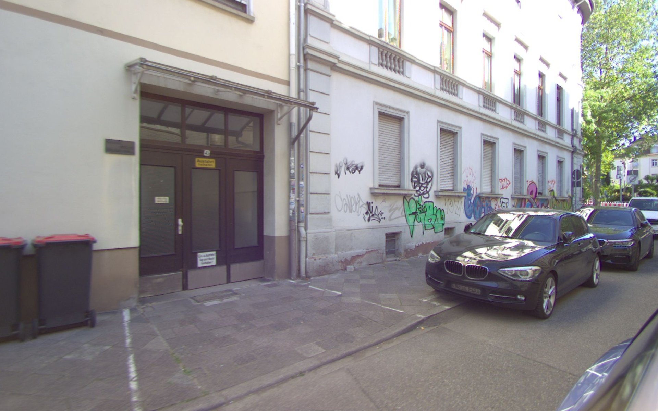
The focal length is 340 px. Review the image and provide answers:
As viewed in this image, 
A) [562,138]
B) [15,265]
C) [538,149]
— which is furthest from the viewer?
[562,138]

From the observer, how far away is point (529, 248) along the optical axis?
4.84m

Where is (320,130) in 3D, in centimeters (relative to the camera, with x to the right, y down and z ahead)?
(-9, -140, 695)

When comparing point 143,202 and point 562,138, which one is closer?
point 143,202

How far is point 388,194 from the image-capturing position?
850 cm

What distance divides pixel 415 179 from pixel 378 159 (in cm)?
161

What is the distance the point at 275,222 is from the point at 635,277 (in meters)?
7.45

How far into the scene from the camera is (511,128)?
1335 centimetres

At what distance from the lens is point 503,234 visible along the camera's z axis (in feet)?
18.6

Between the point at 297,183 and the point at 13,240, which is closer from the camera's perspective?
the point at 13,240

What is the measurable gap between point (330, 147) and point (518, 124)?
32.7ft

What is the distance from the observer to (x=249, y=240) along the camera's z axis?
7.28 m

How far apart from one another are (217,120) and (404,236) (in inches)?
215

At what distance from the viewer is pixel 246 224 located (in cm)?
738

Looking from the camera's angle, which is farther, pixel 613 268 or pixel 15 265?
pixel 613 268

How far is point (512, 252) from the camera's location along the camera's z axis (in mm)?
4777

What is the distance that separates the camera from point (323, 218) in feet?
22.9

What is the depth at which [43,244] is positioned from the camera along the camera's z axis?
11.9ft

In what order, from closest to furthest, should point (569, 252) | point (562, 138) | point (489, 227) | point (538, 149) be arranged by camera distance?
point (569, 252)
point (489, 227)
point (538, 149)
point (562, 138)

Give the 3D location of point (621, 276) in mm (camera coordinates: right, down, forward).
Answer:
(6190, 1506, 7082)

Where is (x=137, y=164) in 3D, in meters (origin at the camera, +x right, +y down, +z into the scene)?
(-2.89, -0.54, 5.26)

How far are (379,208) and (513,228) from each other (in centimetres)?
288

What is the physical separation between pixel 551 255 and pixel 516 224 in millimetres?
1966
